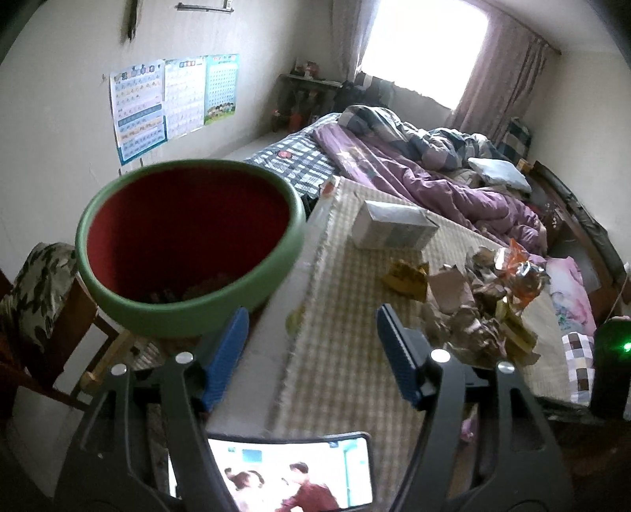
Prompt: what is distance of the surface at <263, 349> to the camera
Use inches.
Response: It's about 7.4 inches away.

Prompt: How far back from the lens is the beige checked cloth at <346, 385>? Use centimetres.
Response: Close to 17.7 centimetres.

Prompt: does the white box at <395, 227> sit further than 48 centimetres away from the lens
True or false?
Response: false

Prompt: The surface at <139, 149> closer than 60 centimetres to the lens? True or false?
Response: false

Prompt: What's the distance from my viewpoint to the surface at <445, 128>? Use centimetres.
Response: 147.2 centimetres from the camera.

